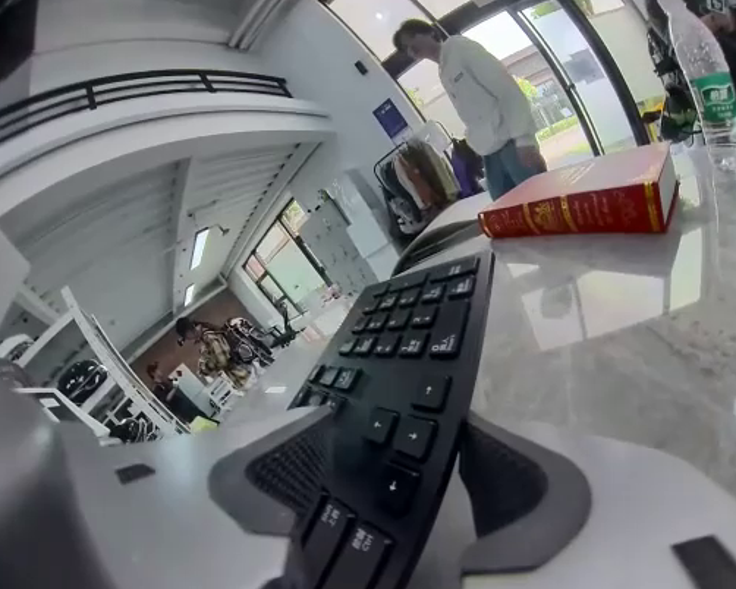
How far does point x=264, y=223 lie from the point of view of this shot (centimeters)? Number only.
463.7
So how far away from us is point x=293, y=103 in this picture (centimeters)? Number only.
222.3
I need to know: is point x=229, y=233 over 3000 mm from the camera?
yes
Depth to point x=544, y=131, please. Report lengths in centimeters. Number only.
188.6
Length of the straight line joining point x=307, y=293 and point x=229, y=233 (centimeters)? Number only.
211.2
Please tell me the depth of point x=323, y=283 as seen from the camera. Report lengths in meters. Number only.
4.904
